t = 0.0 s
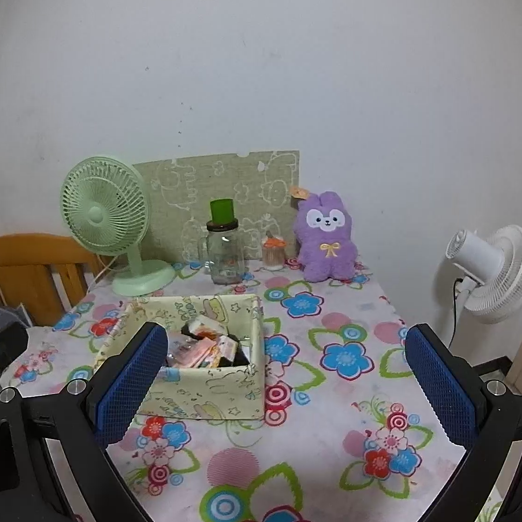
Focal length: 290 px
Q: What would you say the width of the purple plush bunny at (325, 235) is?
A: roughly 0.124 m
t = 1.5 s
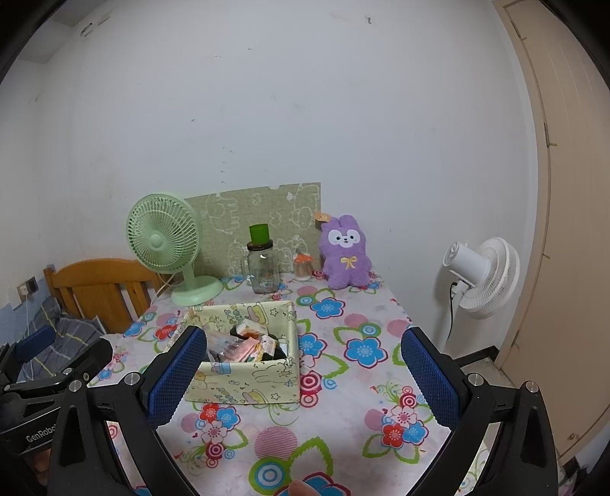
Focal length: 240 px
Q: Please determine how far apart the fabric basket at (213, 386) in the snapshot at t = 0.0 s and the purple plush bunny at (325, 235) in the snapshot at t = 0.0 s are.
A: It's about 0.435 m.
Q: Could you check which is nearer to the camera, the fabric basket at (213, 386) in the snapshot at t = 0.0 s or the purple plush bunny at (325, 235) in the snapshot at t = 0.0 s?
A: The nearer one is the fabric basket.
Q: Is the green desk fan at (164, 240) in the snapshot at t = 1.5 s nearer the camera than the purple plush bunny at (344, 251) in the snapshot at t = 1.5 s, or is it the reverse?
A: The green desk fan is nearer.
